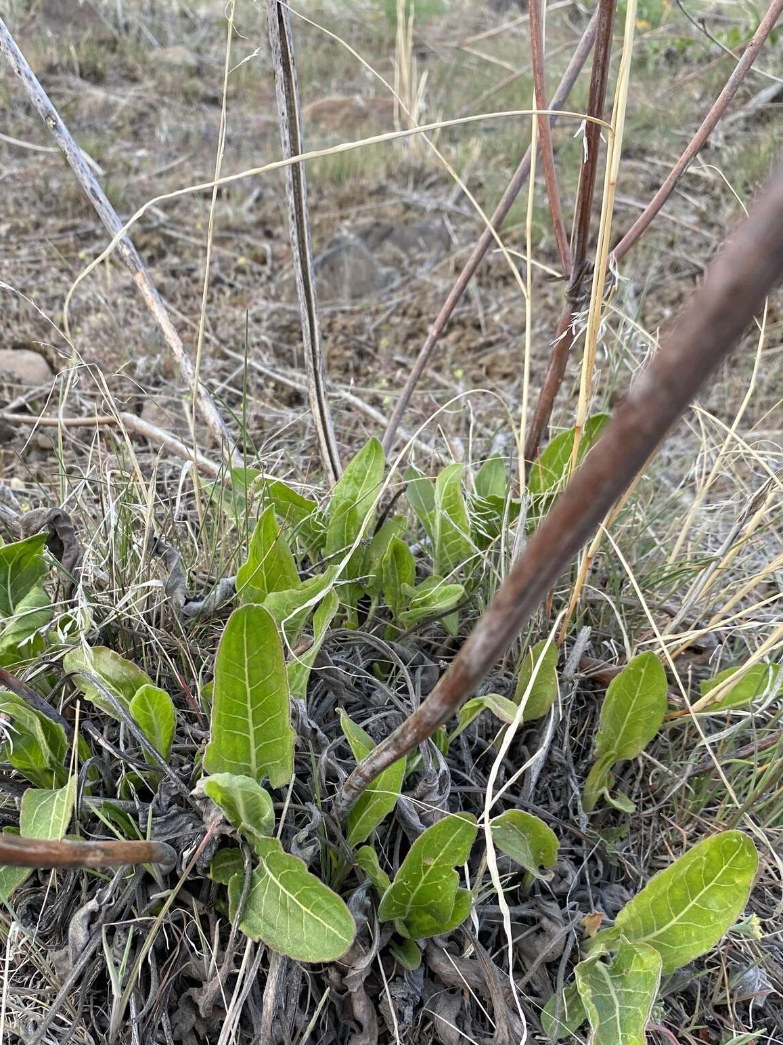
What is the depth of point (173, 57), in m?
1.373
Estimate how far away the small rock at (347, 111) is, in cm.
123.8
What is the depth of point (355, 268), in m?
1.001
